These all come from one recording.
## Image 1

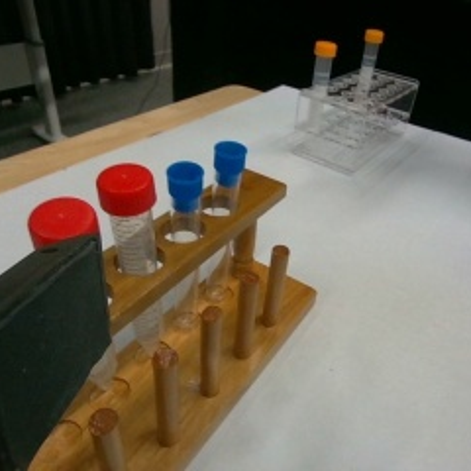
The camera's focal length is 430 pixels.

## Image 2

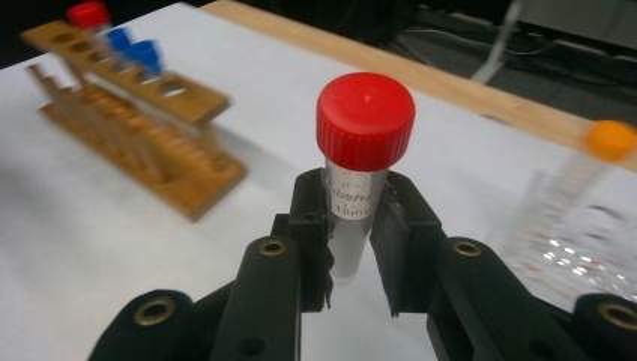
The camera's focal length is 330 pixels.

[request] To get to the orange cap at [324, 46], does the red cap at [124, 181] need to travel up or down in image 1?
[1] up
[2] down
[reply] [1]
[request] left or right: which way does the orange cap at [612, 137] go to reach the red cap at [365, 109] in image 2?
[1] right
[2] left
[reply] [2]
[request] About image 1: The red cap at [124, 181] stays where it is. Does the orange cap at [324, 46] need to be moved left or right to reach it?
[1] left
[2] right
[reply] [1]
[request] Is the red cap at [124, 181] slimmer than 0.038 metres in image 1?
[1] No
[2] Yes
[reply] [2]
